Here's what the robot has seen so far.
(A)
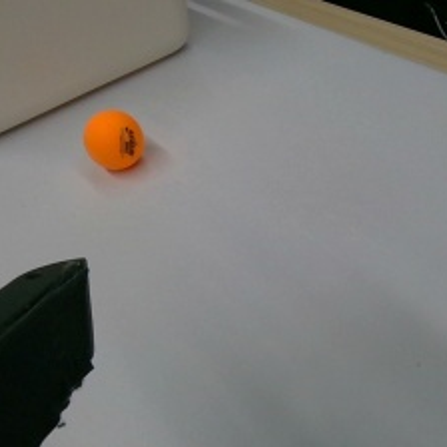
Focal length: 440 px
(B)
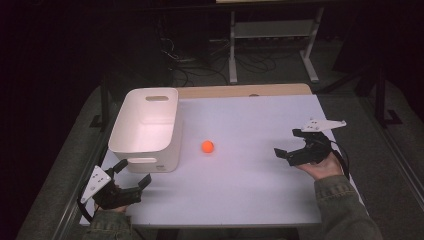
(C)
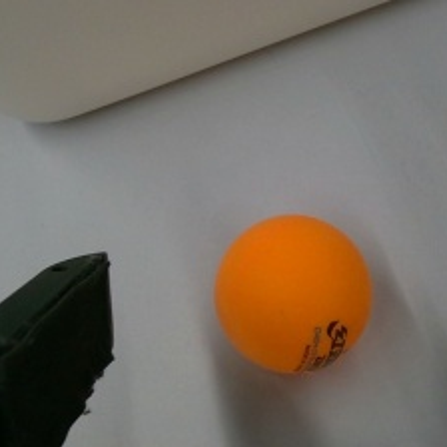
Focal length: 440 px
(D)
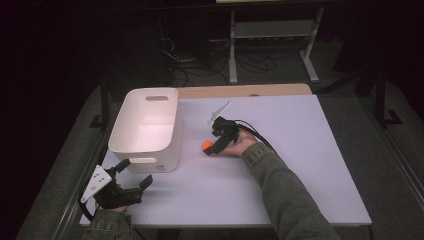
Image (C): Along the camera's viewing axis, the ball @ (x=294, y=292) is 98mm out.
